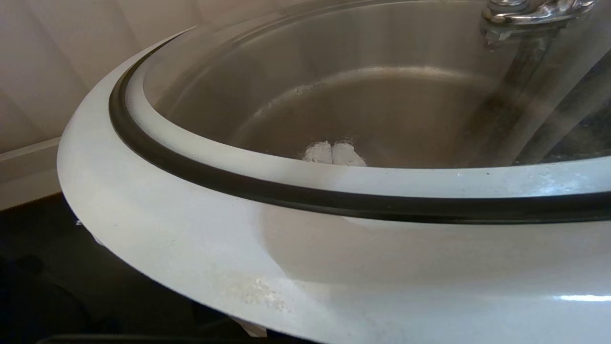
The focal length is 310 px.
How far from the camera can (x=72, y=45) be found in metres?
0.33

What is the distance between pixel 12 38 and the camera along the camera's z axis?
310 millimetres

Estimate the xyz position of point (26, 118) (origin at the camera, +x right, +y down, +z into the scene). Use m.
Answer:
(-0.322, -0.067, 0.353)

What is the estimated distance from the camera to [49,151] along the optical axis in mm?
367

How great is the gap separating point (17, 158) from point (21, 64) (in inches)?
4.34

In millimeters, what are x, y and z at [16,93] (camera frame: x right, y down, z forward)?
(-319, -91, 337)

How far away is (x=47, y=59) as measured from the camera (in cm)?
32.8

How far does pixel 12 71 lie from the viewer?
325 mm

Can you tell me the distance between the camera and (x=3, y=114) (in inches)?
13.54

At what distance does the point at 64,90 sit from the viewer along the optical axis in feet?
1.14

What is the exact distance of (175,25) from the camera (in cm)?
34.6

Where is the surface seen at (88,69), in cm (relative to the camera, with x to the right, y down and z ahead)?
(-24.6, -12.0, 34.5)

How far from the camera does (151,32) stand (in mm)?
342
